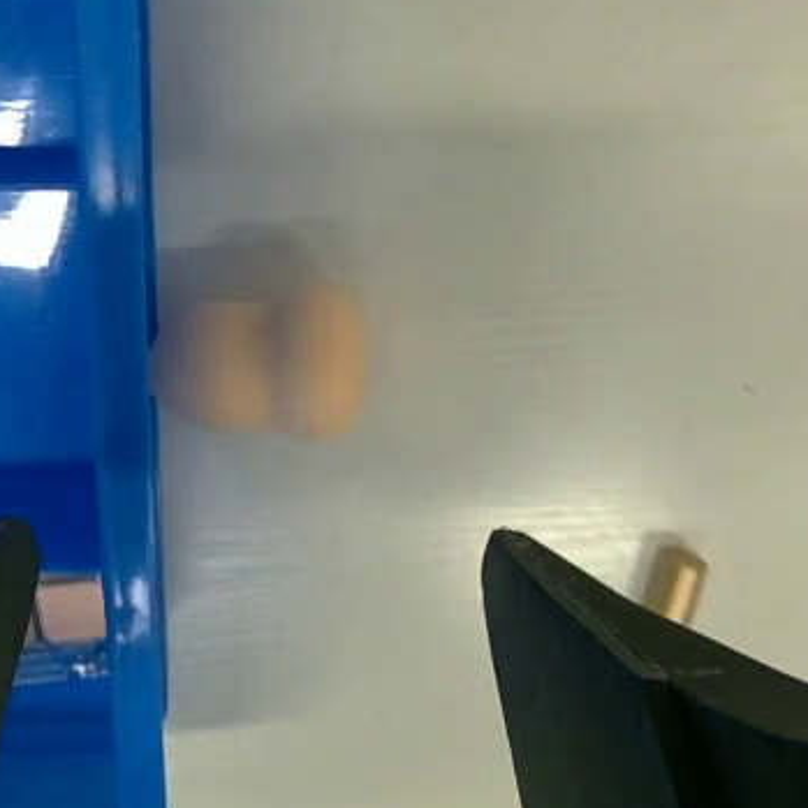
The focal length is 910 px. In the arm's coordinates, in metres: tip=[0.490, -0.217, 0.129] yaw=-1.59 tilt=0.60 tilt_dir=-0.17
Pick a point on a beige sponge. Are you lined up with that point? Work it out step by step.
Beige sponge: pixel (262, 362)
Spot straight below the gripper: (229, 389)
Gap right in the picture ≈ 0.009 m
Gap up in the picture ≈ 0.008 m
Picture right, in the arm's axes = (cos(yaw), sin(yaw)) = (cos(-1.59), sin(-1.59)) = (-0.019, -1.000)
Picture up, in the arm's axes = (-sin(yaw), cos(yaw)) = (1.000, -0.019)
Move = gap right × picture right + gap up × picture up = 0.009 × (-0.019, -1.000) + 0.008 × (1.000, -0.019) = (0.008, -0.009) m
New position = tip + move = (0.490, -0.217) + (0.008, -0.009) = (0.498, -0.226) m
Distance to move = √(0.008² + (-0.009)²) = 0.012 m
Lined up (within 0.02 m)? 0.012 < 0.02, so yes
